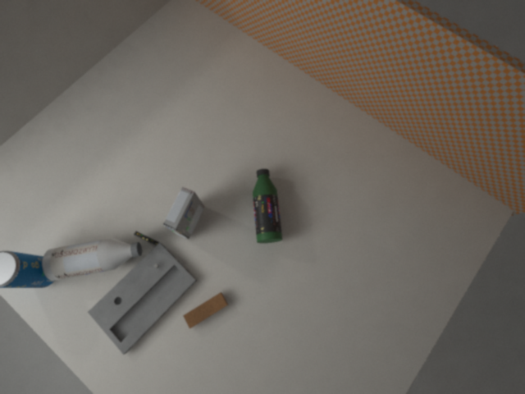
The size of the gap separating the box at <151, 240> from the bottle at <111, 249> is 0.9 centimetres.
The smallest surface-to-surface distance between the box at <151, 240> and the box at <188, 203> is 4.4 centimetres.
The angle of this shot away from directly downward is 17°.
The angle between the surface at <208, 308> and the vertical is 90°.
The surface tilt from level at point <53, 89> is 90°.
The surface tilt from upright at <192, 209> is 0°.
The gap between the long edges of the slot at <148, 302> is 3.6 centimetres.
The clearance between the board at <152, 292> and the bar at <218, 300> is 3.2 centimetres.
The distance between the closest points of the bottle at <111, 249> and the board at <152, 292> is 0.9 centimetres.
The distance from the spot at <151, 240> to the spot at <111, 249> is 7.7 centimetres.
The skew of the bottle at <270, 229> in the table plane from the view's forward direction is 6°.
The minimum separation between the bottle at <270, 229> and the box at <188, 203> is 11.3 centimetres.
